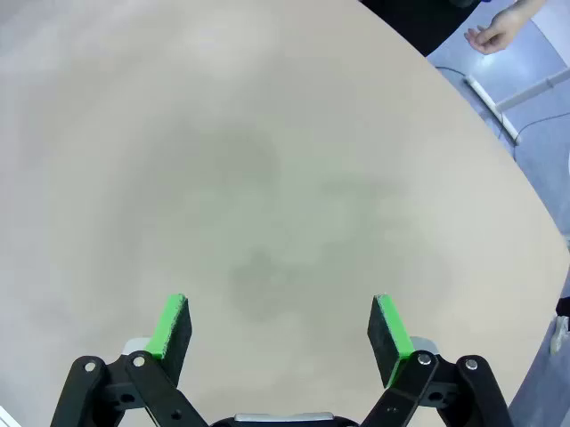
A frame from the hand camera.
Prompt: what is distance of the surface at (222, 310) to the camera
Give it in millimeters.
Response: roughly 249 mm

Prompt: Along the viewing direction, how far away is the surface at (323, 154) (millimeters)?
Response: roughly 284 mm

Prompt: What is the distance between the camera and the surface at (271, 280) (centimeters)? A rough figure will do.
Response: roughly 26 cm

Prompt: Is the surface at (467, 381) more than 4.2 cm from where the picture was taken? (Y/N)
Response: Y

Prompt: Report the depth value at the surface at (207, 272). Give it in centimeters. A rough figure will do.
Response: roughly 25 cm

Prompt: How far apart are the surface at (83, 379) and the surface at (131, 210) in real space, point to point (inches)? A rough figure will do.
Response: roughly 7 in

